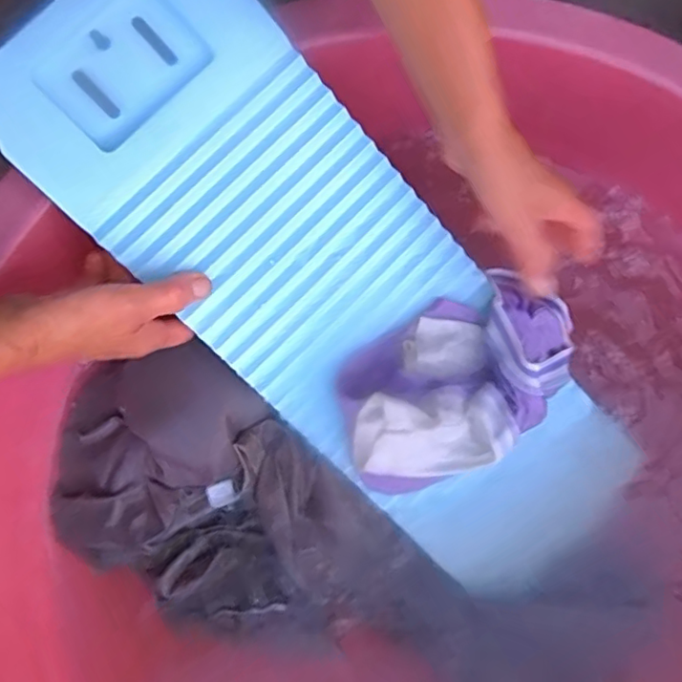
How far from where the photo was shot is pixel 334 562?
45.7cm

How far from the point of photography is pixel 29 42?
1.110ft

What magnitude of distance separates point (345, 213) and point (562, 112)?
236mm

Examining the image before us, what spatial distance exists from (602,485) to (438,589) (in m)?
0.15

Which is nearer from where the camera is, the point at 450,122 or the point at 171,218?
the point at 450,122

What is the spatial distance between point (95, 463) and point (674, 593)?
0.45m

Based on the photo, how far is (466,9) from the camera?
30.6 centimetres

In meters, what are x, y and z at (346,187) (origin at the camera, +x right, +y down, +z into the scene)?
(0.003, -0.109, 0.404)

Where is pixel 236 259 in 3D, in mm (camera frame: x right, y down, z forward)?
(-73, -58, 402)

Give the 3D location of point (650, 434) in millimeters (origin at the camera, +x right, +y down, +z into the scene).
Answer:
(244, 72, 469)

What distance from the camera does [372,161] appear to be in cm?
40.2

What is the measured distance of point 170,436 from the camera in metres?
0.44

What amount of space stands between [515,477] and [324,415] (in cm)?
16.9

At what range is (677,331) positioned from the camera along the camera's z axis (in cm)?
47.8

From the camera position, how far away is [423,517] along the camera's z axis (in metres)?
0.47

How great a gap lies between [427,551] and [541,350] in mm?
178

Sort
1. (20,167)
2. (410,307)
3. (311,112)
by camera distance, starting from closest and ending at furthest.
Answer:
(20,167) < (311,112) < (410,307)

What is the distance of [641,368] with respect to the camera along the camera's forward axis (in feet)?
1.56

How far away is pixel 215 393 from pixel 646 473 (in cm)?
34.0

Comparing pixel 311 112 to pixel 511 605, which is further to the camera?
pixel 511 605

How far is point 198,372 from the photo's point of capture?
0.43m

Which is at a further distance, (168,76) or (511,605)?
(511,605)

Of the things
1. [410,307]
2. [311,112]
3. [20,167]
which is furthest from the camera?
[410,307]
